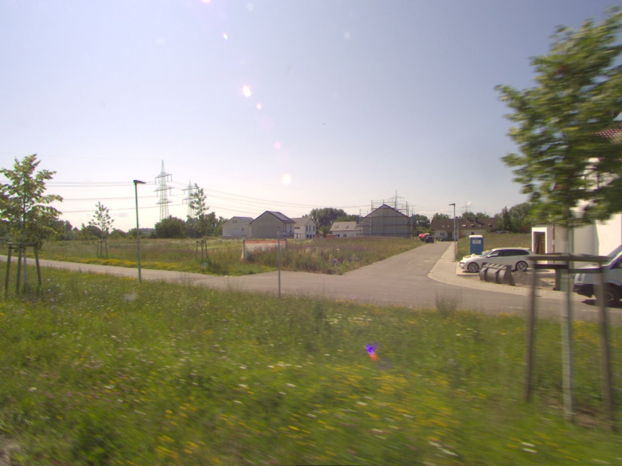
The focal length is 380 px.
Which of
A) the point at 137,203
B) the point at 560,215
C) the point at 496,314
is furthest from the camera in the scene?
the point at 137,203

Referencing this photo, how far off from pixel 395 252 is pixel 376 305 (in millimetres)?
34244

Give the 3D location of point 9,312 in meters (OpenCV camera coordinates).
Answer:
(-5.37, 1.36, 6.95)

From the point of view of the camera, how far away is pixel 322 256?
95.0 feet

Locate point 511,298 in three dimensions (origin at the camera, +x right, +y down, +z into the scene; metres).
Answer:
(7.95, 2.49, 14.86)

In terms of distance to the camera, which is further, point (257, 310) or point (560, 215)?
point (257, 310)

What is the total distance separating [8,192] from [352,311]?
10.7 m

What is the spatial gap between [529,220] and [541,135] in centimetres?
98

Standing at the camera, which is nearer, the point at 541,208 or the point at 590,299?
the point at 541,208

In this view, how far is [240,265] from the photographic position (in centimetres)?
2606

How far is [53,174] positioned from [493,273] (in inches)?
766

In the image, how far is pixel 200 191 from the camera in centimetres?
2749

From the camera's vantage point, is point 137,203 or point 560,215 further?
point 137,203

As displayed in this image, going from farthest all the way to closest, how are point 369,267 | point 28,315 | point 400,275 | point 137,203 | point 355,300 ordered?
point 369,267 > point 400,275 > point 137,203 > point 355,300 > point 28,315

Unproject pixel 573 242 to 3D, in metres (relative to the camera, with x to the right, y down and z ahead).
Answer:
(2.81, 0.10, 3.99)

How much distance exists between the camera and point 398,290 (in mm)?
16923

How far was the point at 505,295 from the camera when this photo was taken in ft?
51.3

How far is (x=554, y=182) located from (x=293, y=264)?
22.7 meters

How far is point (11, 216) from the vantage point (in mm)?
11649

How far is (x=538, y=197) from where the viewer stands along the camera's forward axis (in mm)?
4265

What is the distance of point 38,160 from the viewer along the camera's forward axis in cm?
1208

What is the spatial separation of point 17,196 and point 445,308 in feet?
41.3

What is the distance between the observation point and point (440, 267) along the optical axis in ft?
96.3
